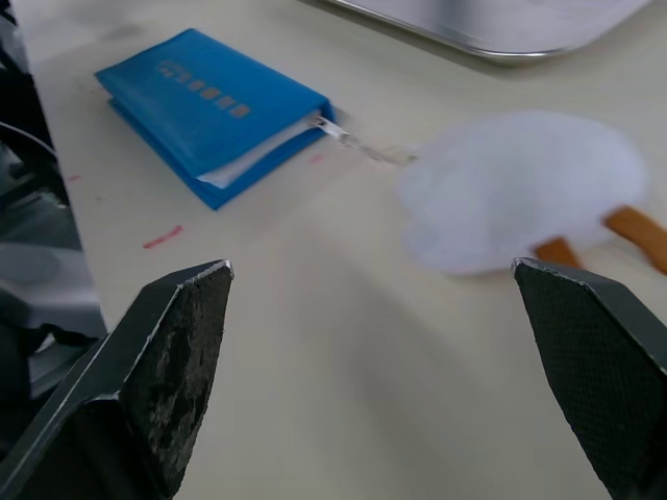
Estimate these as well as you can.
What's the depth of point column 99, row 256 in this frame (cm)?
20.3 cm.
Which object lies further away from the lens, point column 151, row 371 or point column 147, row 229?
Point column 147, row 229.
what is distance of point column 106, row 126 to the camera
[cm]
29.0 cm.
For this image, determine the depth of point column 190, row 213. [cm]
21.4 cm.
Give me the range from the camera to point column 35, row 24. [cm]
46.9 cm.
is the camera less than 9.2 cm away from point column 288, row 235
No.
